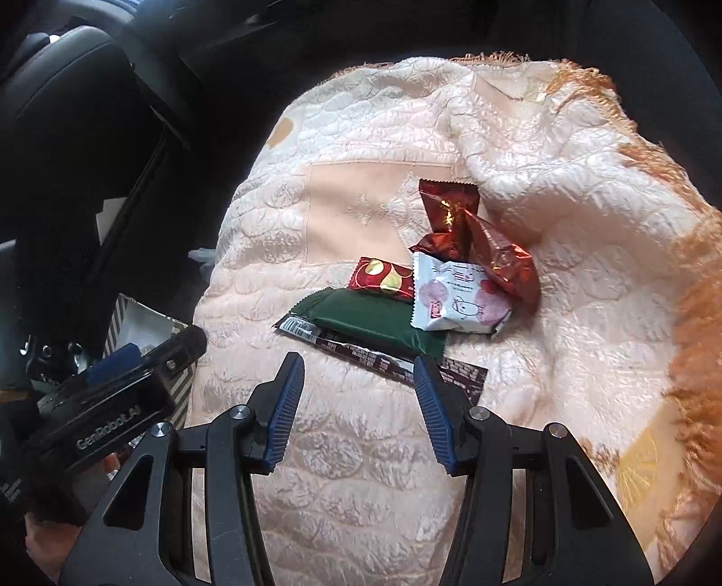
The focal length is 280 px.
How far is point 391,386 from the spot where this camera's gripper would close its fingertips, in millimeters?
32

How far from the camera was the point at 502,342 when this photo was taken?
155 mm

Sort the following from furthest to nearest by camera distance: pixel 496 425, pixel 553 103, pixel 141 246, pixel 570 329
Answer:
pixel 141 246 > pixel 553 103 > pixel 570 329 > pixel 496 425

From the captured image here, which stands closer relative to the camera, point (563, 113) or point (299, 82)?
point (563, 113)

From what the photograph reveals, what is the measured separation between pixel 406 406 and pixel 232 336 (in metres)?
0.15

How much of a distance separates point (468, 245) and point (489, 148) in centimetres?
8.5

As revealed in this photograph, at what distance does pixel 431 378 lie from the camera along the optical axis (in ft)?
0.32

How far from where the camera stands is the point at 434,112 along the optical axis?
0.25 metres

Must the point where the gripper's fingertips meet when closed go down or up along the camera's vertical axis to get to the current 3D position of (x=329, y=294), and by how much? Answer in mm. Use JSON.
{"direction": "up", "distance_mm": 37}

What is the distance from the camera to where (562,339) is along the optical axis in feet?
0.38

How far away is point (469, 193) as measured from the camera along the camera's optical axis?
19.0cm

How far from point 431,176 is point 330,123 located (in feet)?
0.56

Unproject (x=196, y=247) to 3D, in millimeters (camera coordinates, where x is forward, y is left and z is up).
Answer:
(519, 348, 102)

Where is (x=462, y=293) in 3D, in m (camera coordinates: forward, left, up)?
(0.167, -0.066, 0.001)

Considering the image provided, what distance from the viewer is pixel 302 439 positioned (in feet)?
0.49

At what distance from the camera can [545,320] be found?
0.473 ft

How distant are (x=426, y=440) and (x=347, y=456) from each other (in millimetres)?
45

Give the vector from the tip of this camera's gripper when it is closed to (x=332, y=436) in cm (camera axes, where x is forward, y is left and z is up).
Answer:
(1.6, 1.6, -4.6)

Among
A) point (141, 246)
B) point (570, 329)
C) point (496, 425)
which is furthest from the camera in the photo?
point (141, 246)

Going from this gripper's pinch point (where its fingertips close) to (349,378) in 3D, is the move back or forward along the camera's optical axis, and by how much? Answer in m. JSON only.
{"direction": "forward", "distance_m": 0.030}

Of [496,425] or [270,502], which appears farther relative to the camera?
[270,502]

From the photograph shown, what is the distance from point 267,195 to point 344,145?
0.09m

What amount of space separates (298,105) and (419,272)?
1.101 feet

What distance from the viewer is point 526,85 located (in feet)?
0.72

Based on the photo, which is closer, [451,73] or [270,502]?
[270,502]

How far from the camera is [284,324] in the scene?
0.632 feet

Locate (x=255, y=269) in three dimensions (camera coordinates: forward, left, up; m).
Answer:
(0.241, 0.093, 0.023)
